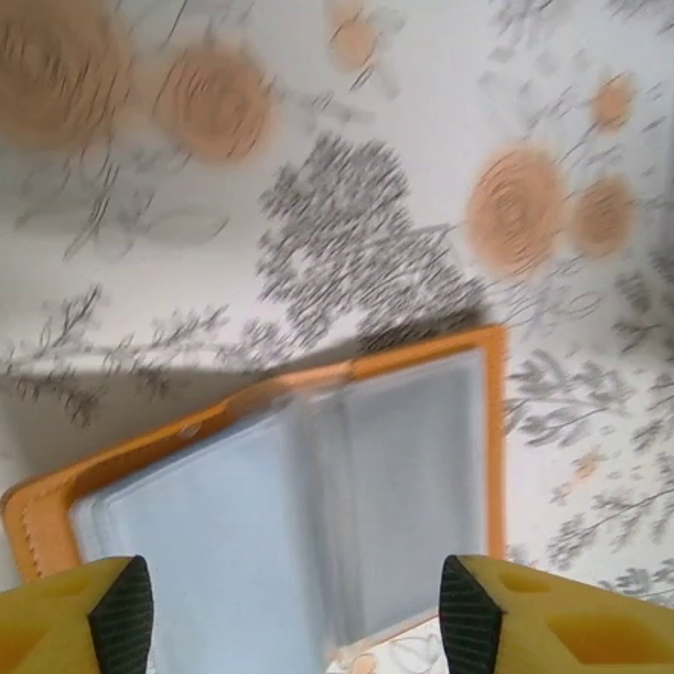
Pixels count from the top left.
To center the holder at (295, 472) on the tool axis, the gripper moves 0.1 centimetres to the right and 3.4 centimetres down.
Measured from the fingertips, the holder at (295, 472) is 8.4 centimetres away.
